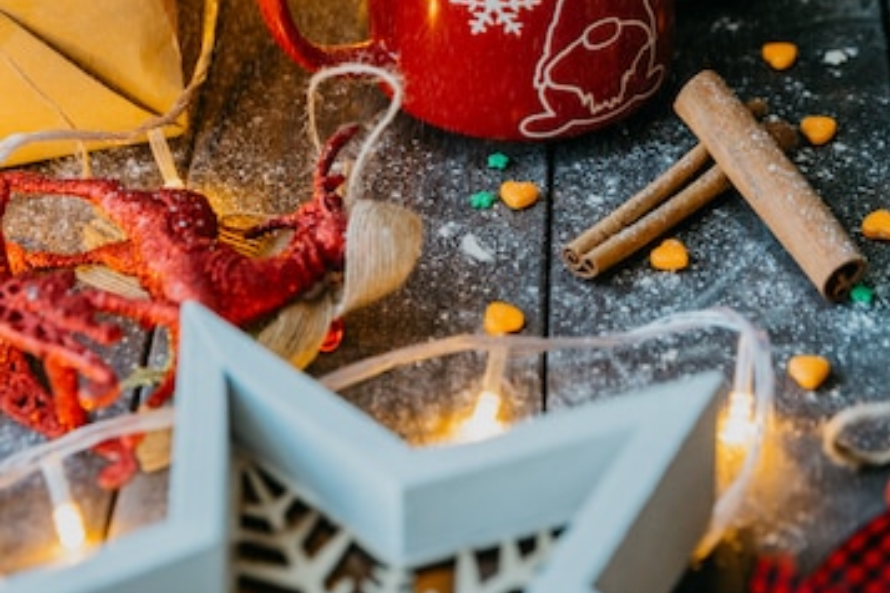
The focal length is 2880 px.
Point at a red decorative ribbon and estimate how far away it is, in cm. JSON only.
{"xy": [878, 556], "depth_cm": 58.6}
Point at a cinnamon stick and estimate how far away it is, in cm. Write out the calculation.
Position in the image: (656, 210)
Opposite edges: (569, 267), (789, 125)
Size in the image = √((789 - 569)² + (267 - 125)²) = 262 px
Physical size ≈ 6.1 cm
Depth = focal length · physical size / size in the image = 2880 · 6.1 / 262 = 67.1 cm
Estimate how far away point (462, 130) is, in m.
0.69
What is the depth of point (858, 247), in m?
0.67
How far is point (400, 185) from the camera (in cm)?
69.1
